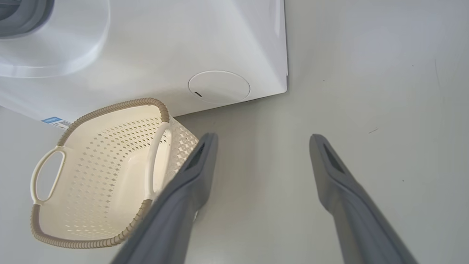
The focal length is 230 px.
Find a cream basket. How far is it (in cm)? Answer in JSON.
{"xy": [125, 146], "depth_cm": 49.8}
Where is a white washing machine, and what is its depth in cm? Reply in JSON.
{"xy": [114, 18], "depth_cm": 25.8}
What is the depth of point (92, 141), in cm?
46.0
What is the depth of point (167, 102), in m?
0.42
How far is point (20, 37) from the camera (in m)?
0.31
